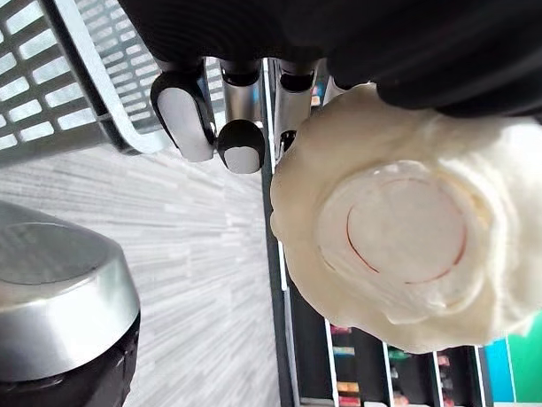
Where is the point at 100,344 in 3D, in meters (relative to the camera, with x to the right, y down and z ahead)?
(-0.092, 0.076, 0.145)

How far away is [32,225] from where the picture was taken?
0.162m

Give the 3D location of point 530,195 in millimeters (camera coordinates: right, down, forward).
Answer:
(61, -2, 61)

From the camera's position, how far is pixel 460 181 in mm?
62

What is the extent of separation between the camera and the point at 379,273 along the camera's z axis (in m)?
0.077

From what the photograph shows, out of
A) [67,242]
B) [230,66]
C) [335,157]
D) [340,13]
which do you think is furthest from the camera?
[67,242]

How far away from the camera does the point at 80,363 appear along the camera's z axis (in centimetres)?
13.7

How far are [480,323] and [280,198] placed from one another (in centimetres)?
6.6

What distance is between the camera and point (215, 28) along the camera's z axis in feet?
0.234

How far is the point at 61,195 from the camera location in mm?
528

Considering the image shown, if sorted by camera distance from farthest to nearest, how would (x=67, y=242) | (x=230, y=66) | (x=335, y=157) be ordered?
(x=67, y=242) > (x=230, y=66) > (x=335, y=157)

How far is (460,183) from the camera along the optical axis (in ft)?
0.203

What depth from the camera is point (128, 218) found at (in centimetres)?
69.6

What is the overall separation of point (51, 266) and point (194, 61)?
0.130 meters

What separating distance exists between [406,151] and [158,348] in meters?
0.885

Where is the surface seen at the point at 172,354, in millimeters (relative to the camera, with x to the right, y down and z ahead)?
(-296, 452, 801)

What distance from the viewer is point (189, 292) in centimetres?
87.5

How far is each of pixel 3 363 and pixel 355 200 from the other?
0.548 feet

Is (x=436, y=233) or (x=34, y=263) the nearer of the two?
(x=436, y=233)

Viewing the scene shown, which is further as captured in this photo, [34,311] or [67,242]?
[67,242]

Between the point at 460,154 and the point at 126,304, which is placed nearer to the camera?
the point at 460,154

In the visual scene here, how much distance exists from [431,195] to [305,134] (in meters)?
0.039

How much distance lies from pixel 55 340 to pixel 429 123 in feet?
0.584
